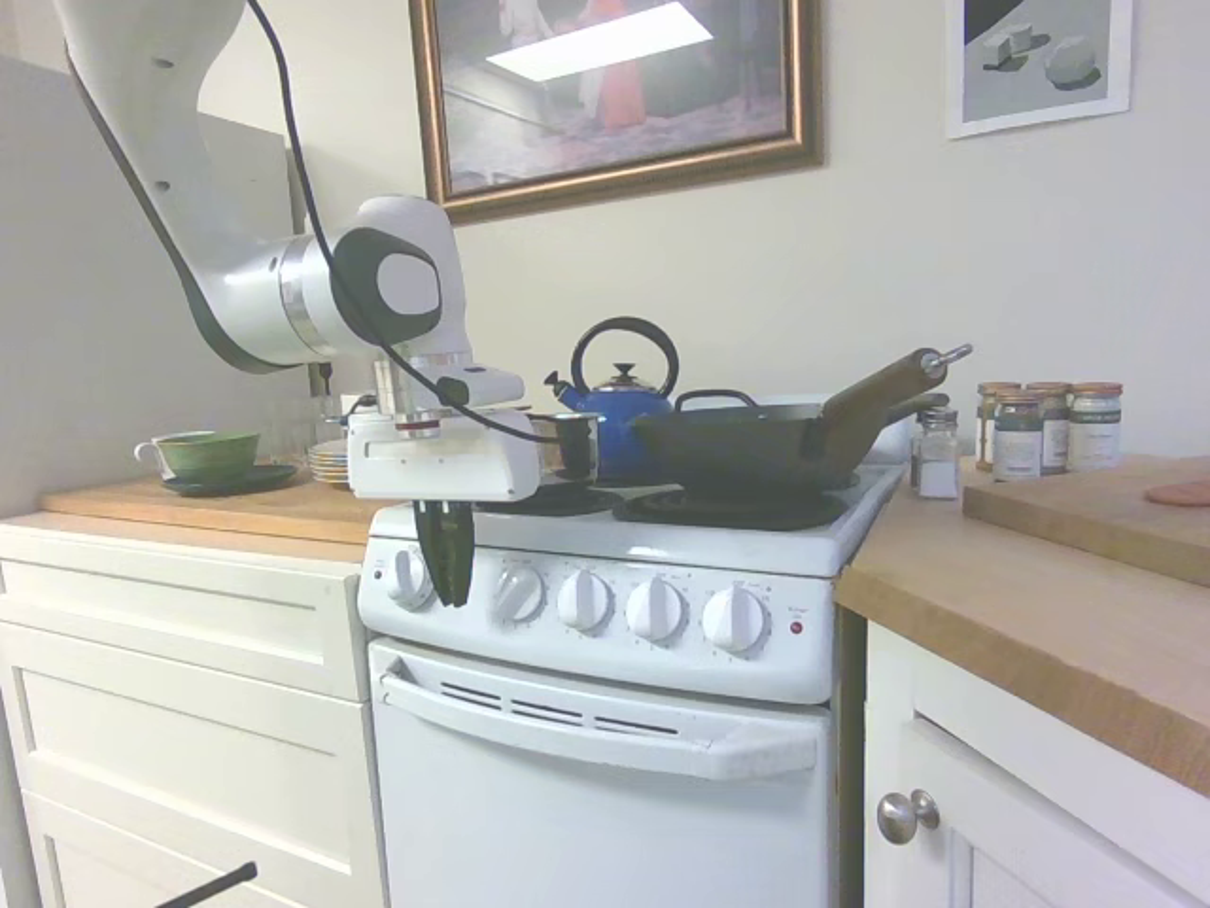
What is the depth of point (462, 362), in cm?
63.4
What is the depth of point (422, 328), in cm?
57.4
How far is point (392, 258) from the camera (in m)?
0.540
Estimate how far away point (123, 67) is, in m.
0.443
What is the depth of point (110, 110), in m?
0.475
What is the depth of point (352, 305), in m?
0.520
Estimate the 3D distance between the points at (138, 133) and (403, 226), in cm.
17.9
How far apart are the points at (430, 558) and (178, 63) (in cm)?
40.9
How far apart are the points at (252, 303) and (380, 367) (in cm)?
11.2
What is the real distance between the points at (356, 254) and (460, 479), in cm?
20.1
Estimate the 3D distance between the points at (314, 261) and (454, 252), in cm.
14.1
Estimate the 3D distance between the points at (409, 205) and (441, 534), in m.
0.277
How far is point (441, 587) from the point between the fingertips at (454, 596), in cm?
1.7
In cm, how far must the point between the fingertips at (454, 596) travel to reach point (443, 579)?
2.1
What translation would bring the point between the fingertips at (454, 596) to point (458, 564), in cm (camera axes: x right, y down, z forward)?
0.7, -3.2, -1.7
